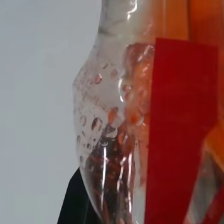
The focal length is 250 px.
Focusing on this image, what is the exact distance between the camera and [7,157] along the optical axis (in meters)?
0.358

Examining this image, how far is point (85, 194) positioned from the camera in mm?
69

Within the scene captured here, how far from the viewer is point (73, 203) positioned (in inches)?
2.66

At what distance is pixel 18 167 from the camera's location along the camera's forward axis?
353 millimetres

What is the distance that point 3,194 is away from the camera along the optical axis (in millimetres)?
354

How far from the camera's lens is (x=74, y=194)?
69 mm
